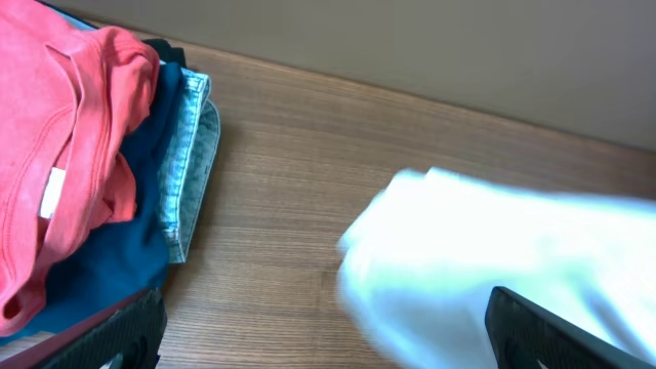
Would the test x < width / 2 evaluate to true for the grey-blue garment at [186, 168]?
yes
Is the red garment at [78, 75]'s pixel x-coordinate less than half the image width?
yes
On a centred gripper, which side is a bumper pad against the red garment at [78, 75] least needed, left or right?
right
